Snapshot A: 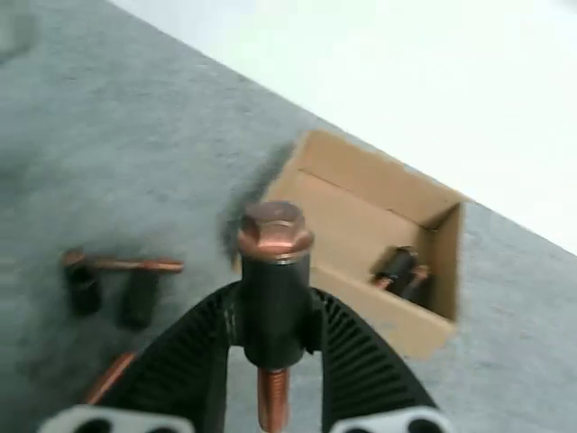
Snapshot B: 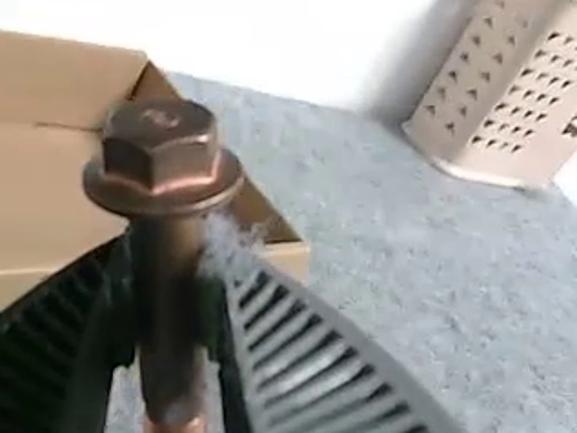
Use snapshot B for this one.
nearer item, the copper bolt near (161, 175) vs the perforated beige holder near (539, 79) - the copper bolt
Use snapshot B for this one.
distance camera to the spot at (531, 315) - 529mm
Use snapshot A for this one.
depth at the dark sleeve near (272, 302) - 107mm
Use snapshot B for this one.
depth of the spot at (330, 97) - 652mm
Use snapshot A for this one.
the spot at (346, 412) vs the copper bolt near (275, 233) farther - the copper bolt near (275, 233)
